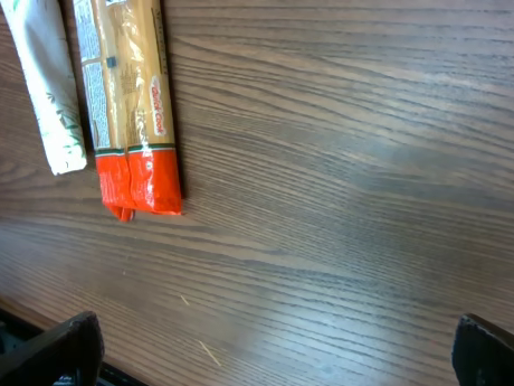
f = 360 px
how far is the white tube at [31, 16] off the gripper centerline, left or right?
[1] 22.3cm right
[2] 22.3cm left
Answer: 2
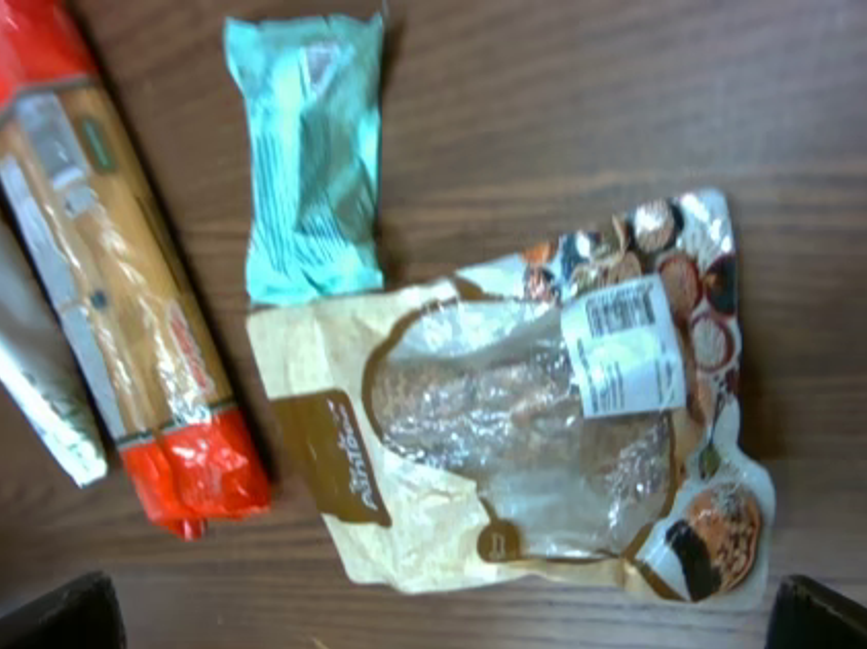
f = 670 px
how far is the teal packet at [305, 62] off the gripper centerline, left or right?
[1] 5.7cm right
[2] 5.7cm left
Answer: 2
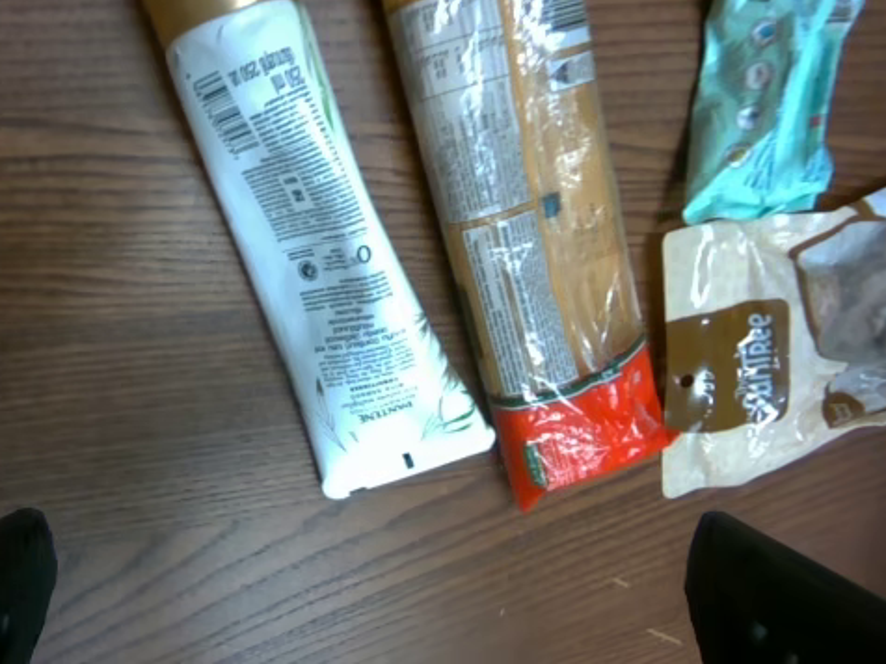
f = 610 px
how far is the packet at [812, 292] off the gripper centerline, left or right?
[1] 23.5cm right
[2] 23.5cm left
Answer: 1
